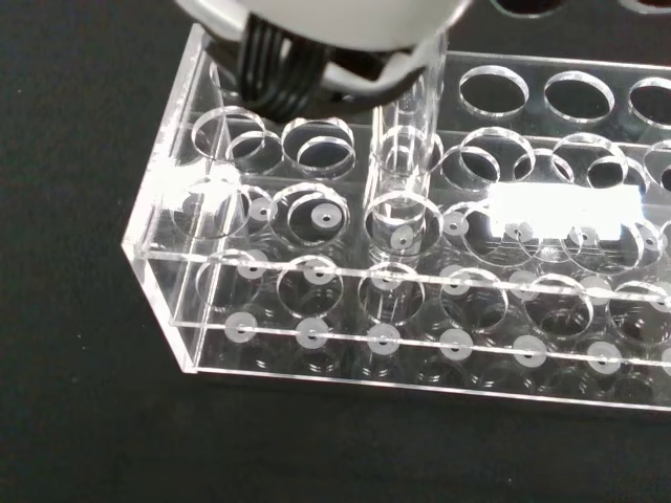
[INFO] the surface at 226,353 distance to camera: 0.211 metres.
[INFO] the surface at 446,431 distance to camera: 0.201 metres.
[INFO] the surface at 189,409 depth from viewpoint: 0.203 metres.
[INFO] the surface at 98,217/the surface at 289,418 farther from lens: The surface at 98,217.
[INFO] the surface at 366,431 observed depth: 0.200 metres.
[INFO] viewer distance to the surface at 2,333: 0.215 metres.
[INFO] 3D distance between the surface at 366,431 and the surface at 226,353: 0.052 metres.
